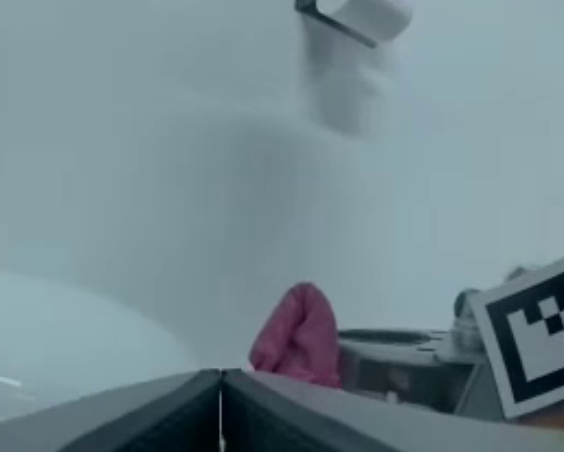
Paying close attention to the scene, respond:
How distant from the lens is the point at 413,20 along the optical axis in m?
0.588

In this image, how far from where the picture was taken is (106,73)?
32.7 centimetres

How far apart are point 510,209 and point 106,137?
1.030 m

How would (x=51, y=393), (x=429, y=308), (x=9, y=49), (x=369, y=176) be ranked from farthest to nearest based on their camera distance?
(x=429, y=308)
(x=369, y=176)
(x=51, y=393)
(x=9, y=49)

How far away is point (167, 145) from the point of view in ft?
1.249

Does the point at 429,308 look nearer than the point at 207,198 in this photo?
No

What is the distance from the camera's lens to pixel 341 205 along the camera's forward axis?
0.544m

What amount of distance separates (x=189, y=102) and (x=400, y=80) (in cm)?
40.6

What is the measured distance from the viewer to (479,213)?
800 mm

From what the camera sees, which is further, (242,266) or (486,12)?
(486,12)

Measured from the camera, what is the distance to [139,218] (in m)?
0.375

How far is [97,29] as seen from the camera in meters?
0.311

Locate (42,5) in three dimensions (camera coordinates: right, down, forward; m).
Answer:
(-0.262, -0.256, 0.271)

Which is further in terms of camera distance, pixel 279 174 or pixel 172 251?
pixel 279 174

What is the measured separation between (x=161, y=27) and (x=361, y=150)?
0.361 meters

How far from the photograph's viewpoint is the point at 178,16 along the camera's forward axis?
0.360 metres

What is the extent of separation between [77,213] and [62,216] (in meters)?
0.018

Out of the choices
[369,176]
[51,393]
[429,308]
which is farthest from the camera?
[429,308]

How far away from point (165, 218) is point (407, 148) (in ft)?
1.507

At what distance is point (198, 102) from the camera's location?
15.49 inches

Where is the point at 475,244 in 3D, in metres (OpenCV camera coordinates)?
(0.485, 0.049, 0.807)

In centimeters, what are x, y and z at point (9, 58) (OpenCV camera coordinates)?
(-29.3, -18.8, 26.4)

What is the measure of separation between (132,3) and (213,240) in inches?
12.67
